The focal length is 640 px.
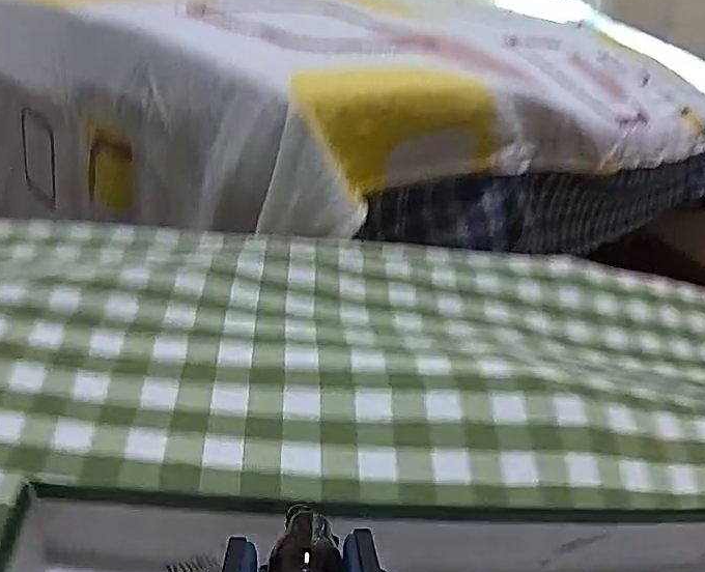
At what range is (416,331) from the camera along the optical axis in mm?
329

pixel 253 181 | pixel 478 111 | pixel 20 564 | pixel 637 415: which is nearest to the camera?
pixel 20 564

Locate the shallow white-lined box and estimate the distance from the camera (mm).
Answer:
(439, 511), 180 mm

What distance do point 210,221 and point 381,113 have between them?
14.8 centimetres

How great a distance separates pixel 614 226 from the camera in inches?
36.96

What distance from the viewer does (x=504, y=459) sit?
0.239 metres

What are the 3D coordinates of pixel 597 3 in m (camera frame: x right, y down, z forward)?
(0.661, -0.783, 1.511)

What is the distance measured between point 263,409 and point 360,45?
0.425 m

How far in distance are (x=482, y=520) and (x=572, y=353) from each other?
18.9cm

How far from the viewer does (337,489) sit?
220 millimetres

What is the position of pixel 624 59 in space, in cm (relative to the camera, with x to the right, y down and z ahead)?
(56.6, -49.0, 118.8)

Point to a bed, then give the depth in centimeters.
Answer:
[252, 58], 45.5 centimeters

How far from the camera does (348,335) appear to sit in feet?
1.005

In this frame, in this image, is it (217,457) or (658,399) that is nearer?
(217,457)

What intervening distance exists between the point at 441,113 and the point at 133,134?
259mm

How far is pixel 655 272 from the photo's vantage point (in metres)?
1.665

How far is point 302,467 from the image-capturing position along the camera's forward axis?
0.738 ft

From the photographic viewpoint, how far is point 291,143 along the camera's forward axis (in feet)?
1.340

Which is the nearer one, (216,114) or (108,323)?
(108,323)
